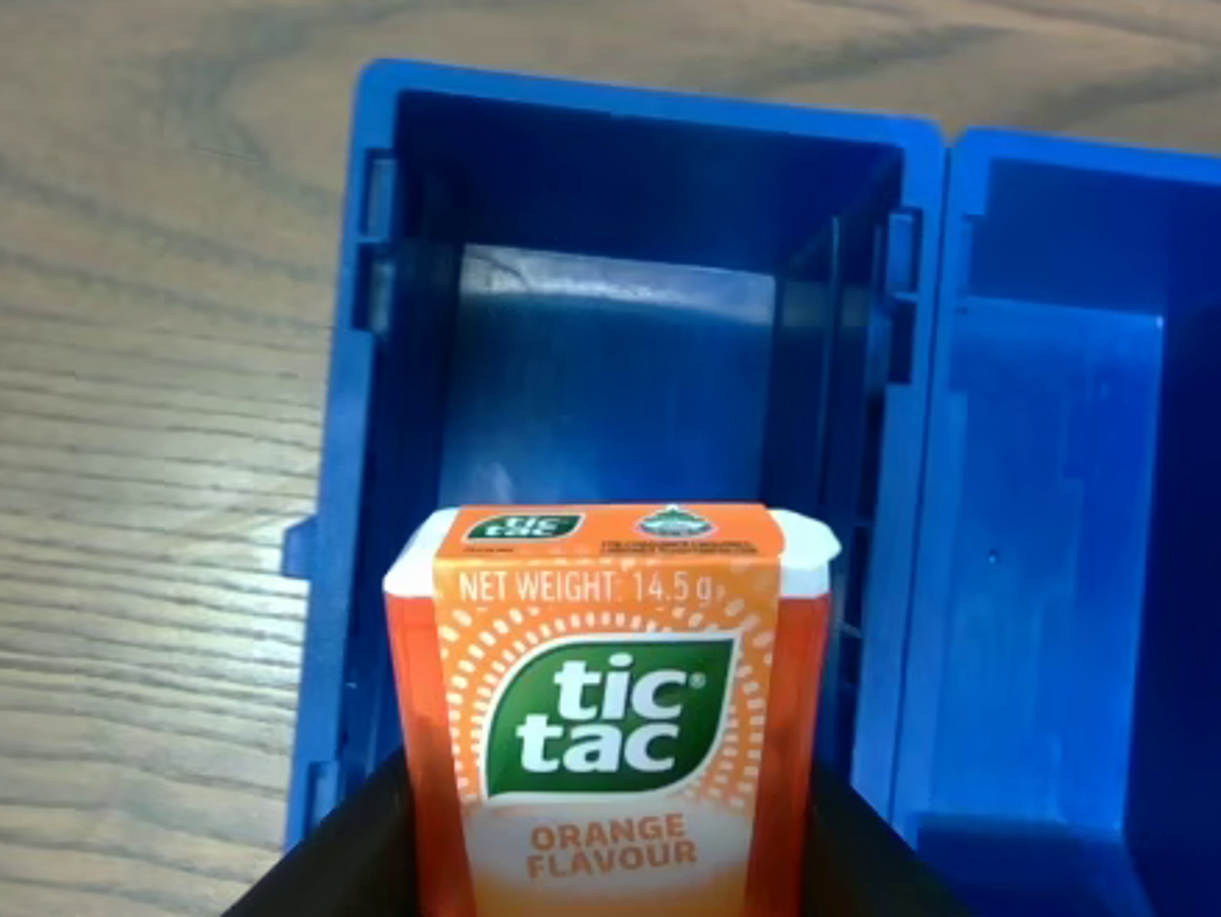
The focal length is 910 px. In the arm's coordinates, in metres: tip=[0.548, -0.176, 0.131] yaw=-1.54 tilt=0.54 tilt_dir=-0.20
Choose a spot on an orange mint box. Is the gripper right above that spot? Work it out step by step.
Orange mint box: at (617, 723)
Spot straight below the gripper: (593, 808)
Offset right in the picture ≈ 0.001 m
Offset up in the picture ≈ 0.014 m
Picture right, in the arm's axes = (cos(yaw), sin(yaw)) = (cos(-1.54), sin(-1.54)) = (0.031, -1.000)
Picture up, in the arm's axes = (-sin(yaw), cos(yaw)) = (1.000, 0.031)
Move = offset right × picture right + offset up × picture up = 0.001 × (0.031, -1.000) + 0.014 × (1.000, 0.031) = (0.014, -0.001) m
Goal = tip + move = (0.548, -0.176) + (0.014, -0.001) = (0.562, -0.177) m
Length of the move = √(0.014² + (-0.001)²) = 0.014 m
Lined up (within 0.02 m)? 0.014 < 0.02, so yes
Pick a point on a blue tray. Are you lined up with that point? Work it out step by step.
Blue tray: at (639, 101)
Spot straight below the gripper: (593, 808)
Offset right in the picture ≈ 0.010 m
Offset up in the picture ≈ 0.100 m
Picture right, in the arm's axes = (cos(yaw), sin(yaw)) = (cos(-1.54), sin(-1.54)) = (0.031, -1.000)
Picture up, in the arm's axes = (-sin(yaw), cos(yaw)) = (1.000, 0.031)
Move = offset right × picture right + offset up × picture up = 0.010 × (0.031, -1.000) + 0.100 × (1.000, 0.031) = (0.100, -0.007) m
Goal = tip + move = (0.548, -0.176) + (0.100, -0.007) = (0.648, -0.183) m
Length of the move = √(0.100² + (-0.007)²) = 0.100 m
Lined up (within 0.02 m)? 0.100 ≥ 0.02, so no
